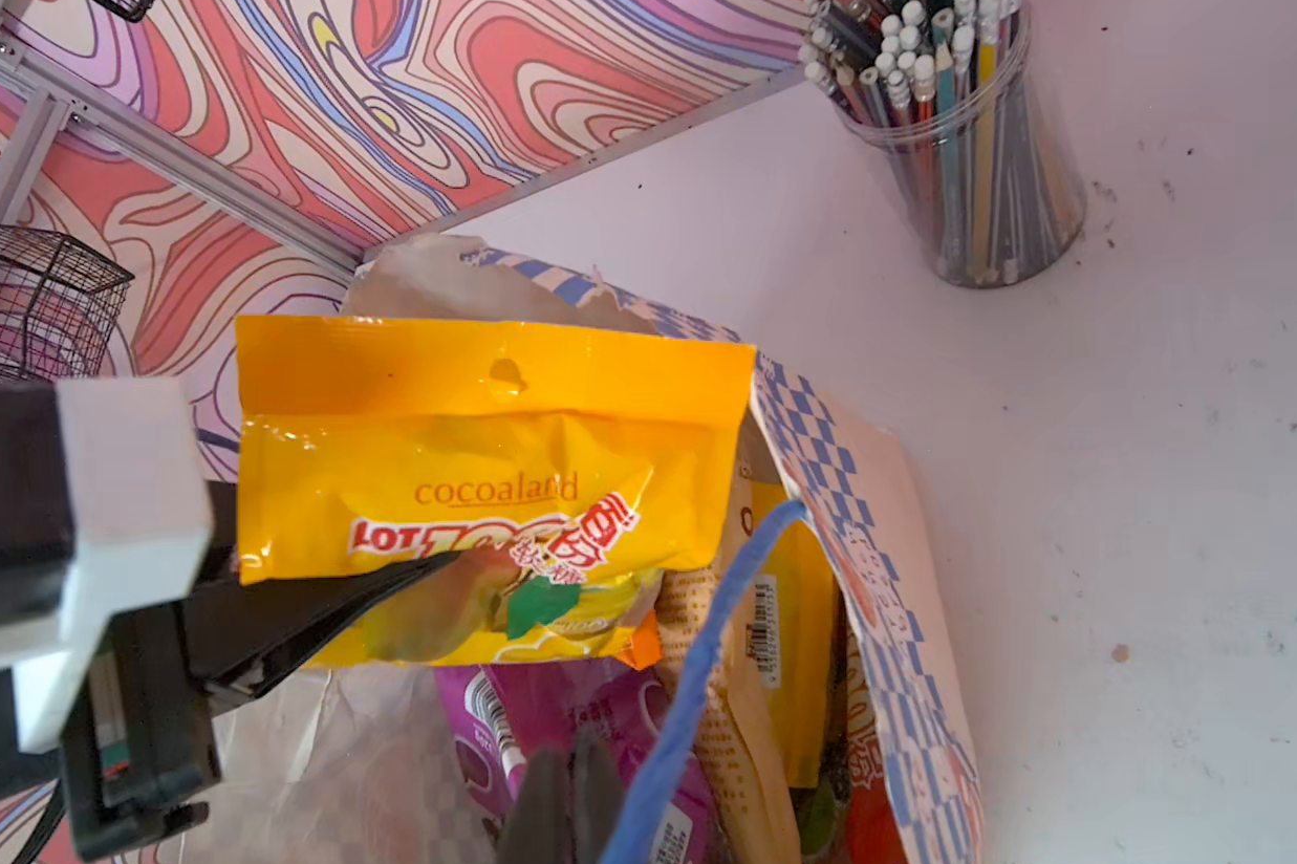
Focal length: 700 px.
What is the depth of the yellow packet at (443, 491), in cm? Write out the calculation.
Actual span ≈ 12.7 cm
Edge pixels: (240, 485), (726, 501)
Span in the image = sqrt((726 - 240)^2 + (501 - 485)^2) = 486 px
Depth = focal length * actual span / span in the image = 700 * 12.7 / 486 = 18.3 cm
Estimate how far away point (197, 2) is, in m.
0.656
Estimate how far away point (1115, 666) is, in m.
0.314
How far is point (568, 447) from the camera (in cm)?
18.1
